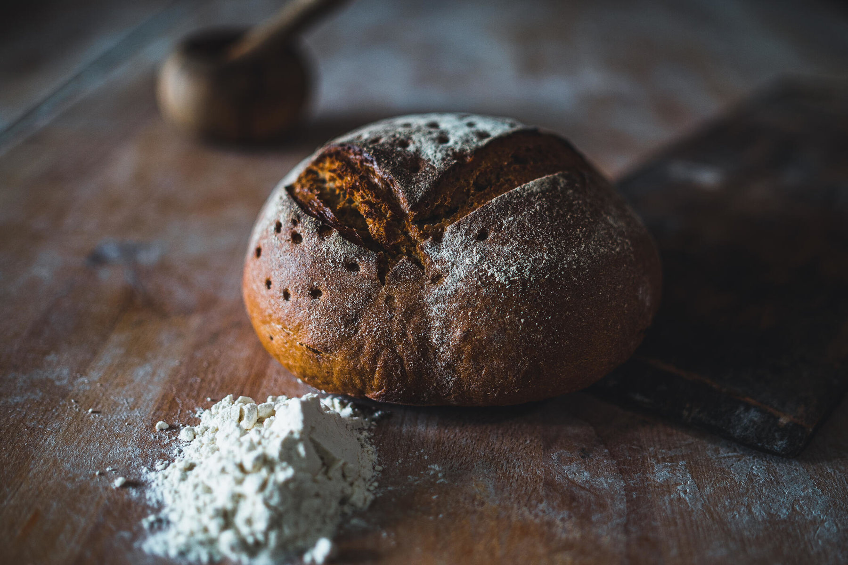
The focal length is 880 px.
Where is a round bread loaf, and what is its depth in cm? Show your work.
Location: (450, 266)
Edges: (247, 259), (657, 270)
Apparent size = sqrt((657 - 247)**2 + (270 - 259)**2) = 410 px
Physical size ~ 20.5 cm
Depth = focal length * physical size / apparent size = 880 * 20.5 / 410 = 44.0 cm
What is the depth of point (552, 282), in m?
0.425
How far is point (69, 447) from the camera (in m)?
0.440
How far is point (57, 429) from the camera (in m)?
0.451
